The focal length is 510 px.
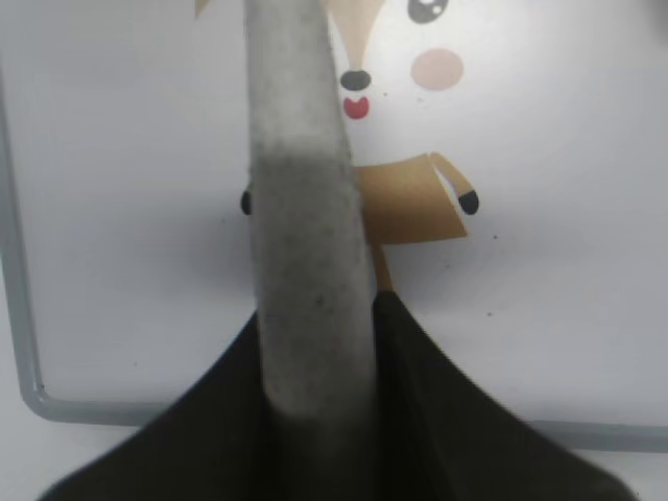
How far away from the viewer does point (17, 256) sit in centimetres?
16.8

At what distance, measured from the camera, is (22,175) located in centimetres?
16.1

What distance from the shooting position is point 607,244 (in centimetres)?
14.0

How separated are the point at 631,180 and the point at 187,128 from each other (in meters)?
0.123

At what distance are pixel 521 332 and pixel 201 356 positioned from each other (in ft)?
0.325

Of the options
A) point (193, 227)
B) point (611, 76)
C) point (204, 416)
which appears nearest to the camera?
point (204, 416)

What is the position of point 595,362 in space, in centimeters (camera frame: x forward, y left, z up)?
(14.8, -7.4, -3.8)

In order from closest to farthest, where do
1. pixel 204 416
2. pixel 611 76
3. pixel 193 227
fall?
1. pixel 204 416
2. pixel 611 76
3. pixel 193 227

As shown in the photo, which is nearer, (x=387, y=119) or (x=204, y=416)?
(x=204, y=416)

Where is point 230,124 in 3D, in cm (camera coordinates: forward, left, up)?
(14.8, 3.1, 3.1)

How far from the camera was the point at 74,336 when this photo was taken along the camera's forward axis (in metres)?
0.171

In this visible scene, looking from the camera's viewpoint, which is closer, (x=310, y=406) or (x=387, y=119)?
(x=310, y=406)

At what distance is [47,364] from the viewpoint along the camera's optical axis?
0.573 feet

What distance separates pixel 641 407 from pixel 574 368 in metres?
0.022

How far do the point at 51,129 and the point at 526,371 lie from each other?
0.523 feet

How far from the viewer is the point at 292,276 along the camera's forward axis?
0.086 meters

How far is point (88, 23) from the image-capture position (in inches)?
5.81

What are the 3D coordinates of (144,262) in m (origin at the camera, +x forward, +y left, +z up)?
(0.162, 0.060, -0.010)

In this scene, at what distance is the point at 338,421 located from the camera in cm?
8.5

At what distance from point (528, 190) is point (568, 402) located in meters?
0.065

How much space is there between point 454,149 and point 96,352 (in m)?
0.132

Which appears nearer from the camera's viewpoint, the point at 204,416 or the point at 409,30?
the point at 204,416

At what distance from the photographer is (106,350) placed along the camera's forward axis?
0.171m
